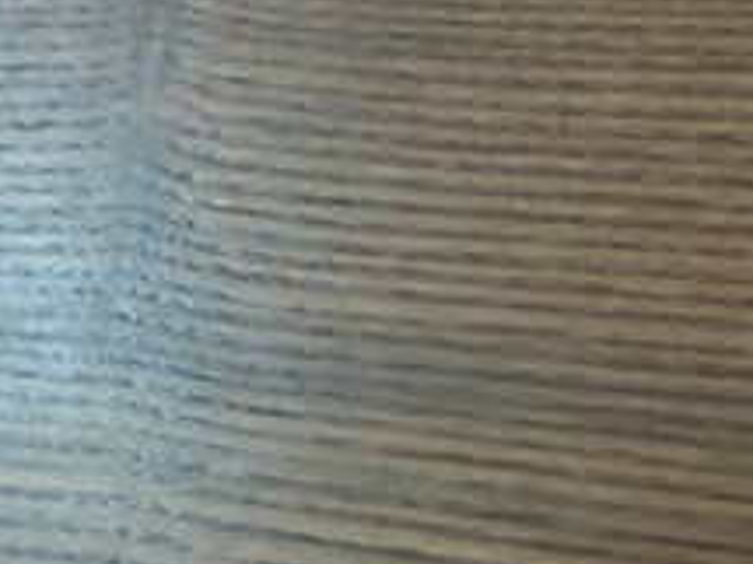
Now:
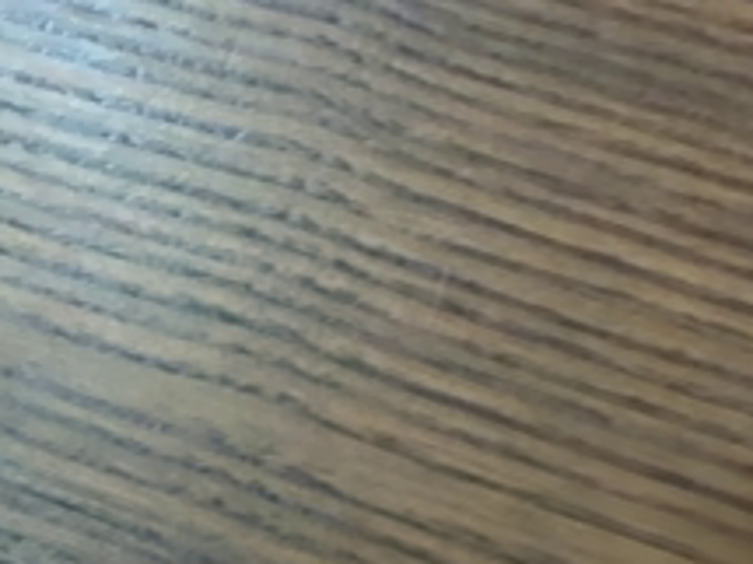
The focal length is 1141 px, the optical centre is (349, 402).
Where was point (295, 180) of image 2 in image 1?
[121, 529]
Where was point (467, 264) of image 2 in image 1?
out of view
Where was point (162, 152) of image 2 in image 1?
[2, 523]
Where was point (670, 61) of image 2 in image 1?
[422, 368]
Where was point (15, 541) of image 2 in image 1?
out of view
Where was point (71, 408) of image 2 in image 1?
out of view
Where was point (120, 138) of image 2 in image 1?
out of view
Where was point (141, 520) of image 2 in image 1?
out of view
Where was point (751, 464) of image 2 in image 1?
out of view
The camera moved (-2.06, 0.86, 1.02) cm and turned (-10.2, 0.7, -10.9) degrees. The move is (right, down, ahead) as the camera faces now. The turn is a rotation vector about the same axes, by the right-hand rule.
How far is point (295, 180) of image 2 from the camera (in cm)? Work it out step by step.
Match in image 1: (121, 529)
Lens distortion: small
Without the rotation = (121, 529) rotated by (10.2, -0.7, 10.9) degrees = (106, 280)
Parallax in x = 106 − 295 = -189 px
Pixels from centre = 106 − 349 = -243 px
Depth = (focal length × move right − pixels from centre × move ahead) / parallax = (1141 × (-2.06) − (-243) × 1.02) / (-189) = (-2350.46 − (-247.86)) / (-189) = -2102.6 / (-189) = 11.1 cm
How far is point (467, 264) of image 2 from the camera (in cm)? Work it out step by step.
Match in image 1: out of view, so can't triangulate
Estimated depth ≈ 10.8 cm
